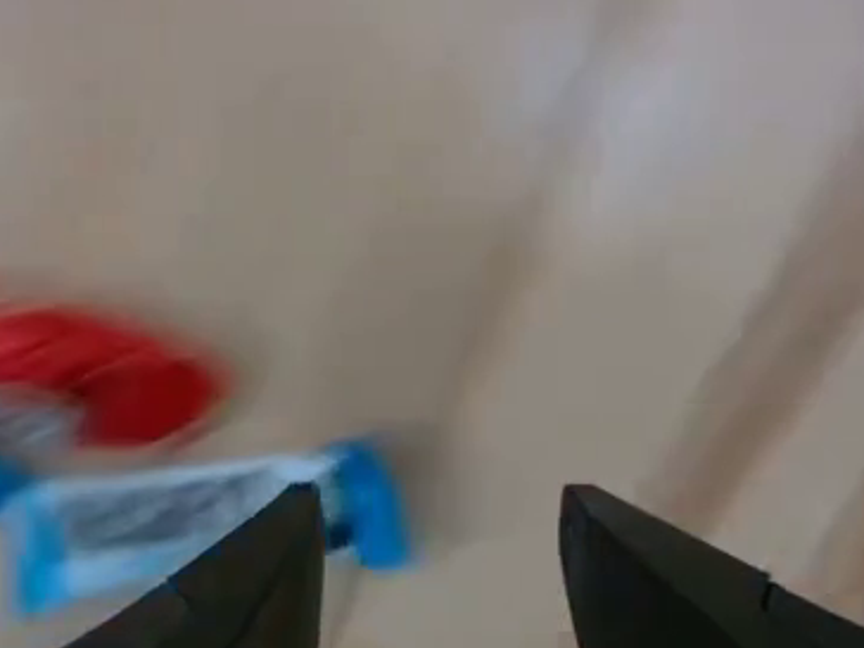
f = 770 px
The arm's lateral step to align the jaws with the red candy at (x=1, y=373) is 0.088 metres left.
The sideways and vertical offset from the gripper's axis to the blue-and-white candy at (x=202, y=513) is 0.049 metres left and 0.031 metres down.
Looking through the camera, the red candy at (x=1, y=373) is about 0.158 metres away.
